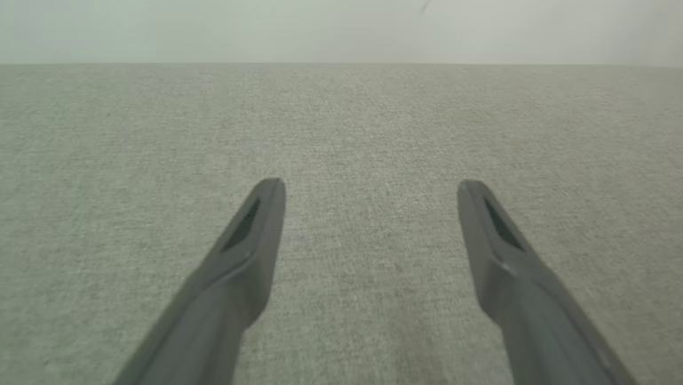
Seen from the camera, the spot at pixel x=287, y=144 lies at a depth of 20cm.
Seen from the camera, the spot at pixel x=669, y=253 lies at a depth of 16cm.
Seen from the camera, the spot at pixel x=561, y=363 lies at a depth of 6cm.
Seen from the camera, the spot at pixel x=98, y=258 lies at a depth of 14cm.
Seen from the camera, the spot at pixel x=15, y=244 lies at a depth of 14cm.
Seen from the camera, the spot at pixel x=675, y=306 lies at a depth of 14cm.
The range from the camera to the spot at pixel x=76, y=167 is 18cm.
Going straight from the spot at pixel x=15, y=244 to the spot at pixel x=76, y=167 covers 4cm.
